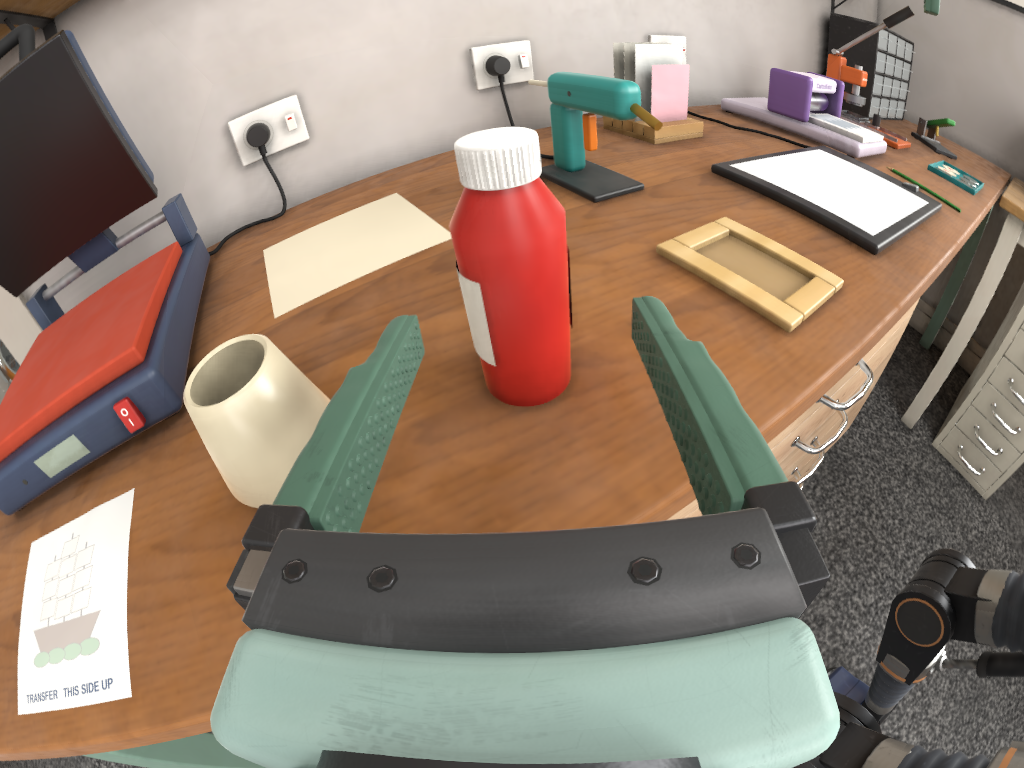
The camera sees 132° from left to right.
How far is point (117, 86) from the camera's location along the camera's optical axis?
1.050 ft

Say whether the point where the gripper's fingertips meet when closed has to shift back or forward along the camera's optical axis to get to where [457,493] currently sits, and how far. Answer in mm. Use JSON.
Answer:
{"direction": "forward", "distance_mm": 42}

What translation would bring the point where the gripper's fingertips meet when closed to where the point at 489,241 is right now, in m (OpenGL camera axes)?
(-0.014, 0.034, -0.004)

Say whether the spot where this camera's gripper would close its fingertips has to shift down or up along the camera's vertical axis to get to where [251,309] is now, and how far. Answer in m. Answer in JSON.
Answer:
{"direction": "up", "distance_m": 0.047}

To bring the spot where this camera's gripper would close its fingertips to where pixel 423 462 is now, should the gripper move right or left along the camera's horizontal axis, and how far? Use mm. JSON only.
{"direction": "left", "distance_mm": 51}

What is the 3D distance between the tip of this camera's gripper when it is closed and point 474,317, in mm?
48

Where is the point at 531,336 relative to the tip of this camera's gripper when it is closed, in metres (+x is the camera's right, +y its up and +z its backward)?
(0.004, 0.000, -0.039)

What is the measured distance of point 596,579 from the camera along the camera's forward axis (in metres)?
0.055

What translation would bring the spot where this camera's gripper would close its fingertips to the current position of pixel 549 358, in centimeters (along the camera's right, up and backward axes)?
(1.4, -1.0, -5.4)

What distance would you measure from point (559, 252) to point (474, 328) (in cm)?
5.7

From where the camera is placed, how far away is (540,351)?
21.4 cm

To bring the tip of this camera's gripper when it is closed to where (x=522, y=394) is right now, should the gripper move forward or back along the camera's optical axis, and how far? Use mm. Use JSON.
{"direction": "forward", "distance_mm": 68}

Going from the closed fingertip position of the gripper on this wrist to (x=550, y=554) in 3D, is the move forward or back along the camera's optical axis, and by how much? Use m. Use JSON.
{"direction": "back", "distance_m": 0.107}

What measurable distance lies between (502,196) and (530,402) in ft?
0.372

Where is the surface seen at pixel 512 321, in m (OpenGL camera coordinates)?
(0.000, 0.028, -0.199)

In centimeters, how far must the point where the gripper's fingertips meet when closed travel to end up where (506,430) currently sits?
8.1

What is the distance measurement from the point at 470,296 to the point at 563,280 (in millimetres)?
43

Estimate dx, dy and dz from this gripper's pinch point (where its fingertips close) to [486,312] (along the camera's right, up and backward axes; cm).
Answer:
(-1.7, 1.0, -3.3)

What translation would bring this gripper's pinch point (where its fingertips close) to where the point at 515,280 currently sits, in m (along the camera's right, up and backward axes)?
(-0.004, 0.021, -0.016)

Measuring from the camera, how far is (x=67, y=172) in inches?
9.26
